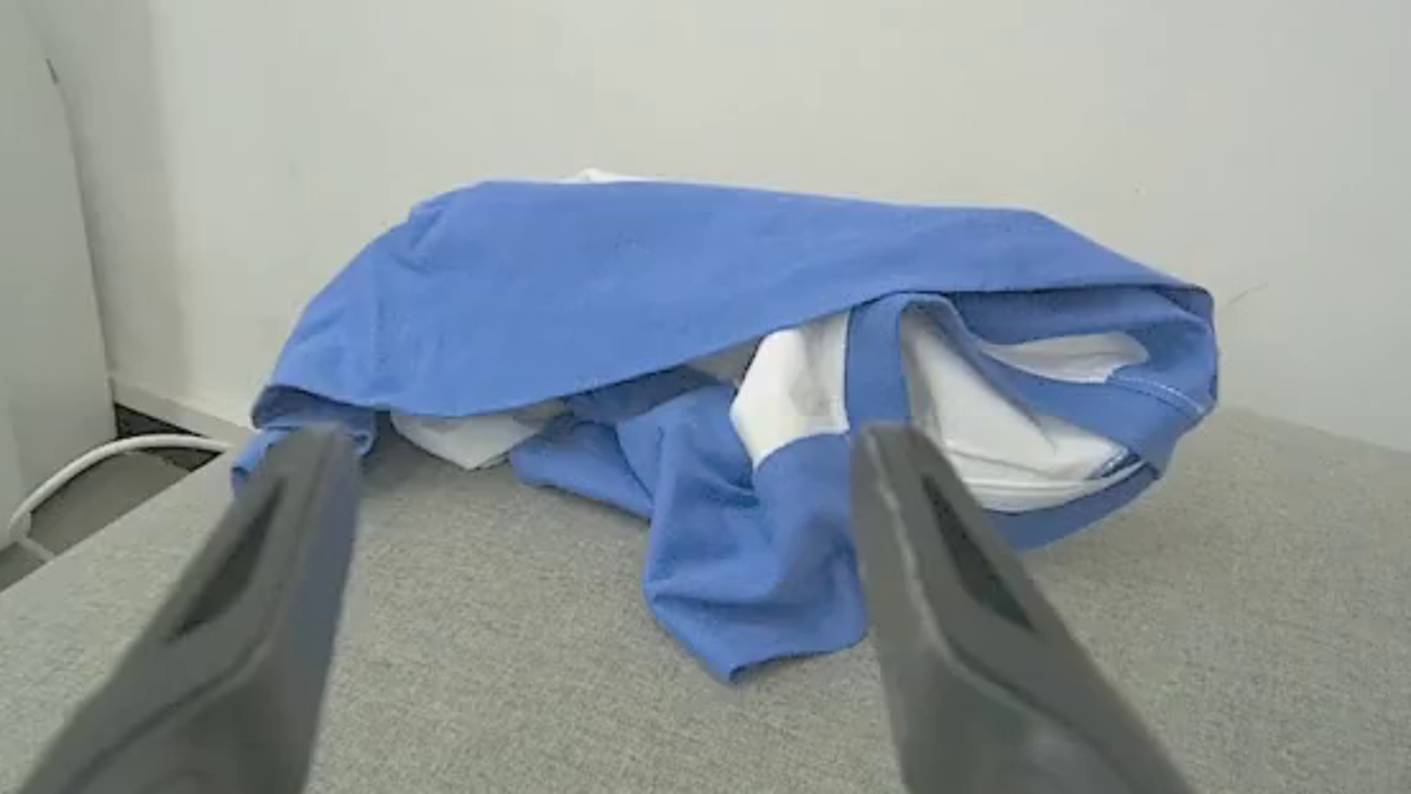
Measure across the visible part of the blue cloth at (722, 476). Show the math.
True size: about 14.0 cm
Endpoints: (707, 666), (746, 190)
Apparent size = sqrt((746 - 707)^2 + (666 - 190)^2) = 478 px
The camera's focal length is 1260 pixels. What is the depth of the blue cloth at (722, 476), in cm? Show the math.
Depth = focal length * true size / apparent size = 1260 * 14.0 / 478 = 36.9 cm
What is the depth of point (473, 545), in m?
0.386
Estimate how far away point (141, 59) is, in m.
0.973
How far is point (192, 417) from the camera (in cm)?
111.7
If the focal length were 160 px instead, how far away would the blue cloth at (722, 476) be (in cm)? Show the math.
Depth = focal length * true size / apparent size = 160 * 14.0 / 478 = 4.7 cm
